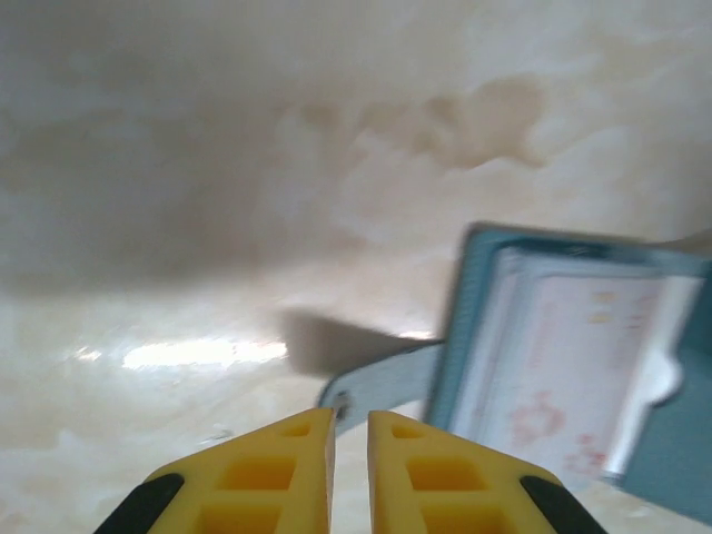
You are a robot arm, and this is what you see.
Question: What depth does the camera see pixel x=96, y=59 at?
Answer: 0.10m

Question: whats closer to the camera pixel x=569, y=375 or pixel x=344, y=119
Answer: Pixel x=344, y=119

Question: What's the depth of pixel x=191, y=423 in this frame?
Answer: 0.14m

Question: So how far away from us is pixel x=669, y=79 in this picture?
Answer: 0.15m

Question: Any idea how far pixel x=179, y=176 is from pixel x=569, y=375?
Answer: 0.15m

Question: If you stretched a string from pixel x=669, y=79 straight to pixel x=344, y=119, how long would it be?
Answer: 0.11m

